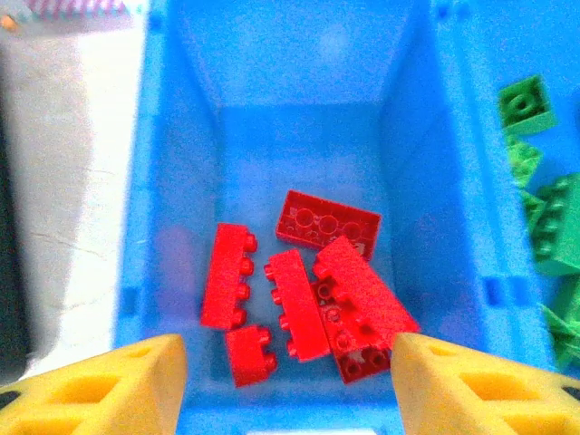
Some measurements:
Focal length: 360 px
Measured horizontally, which is nearer the right border of the photo: the green lego near (x=526, y=113) or the red lego near (x=313, y=221)?
Answer: The green lego
Which half of the photo, left or right, would you crop off to keep the green lego near (x=526, y=113)?
Answer: Left
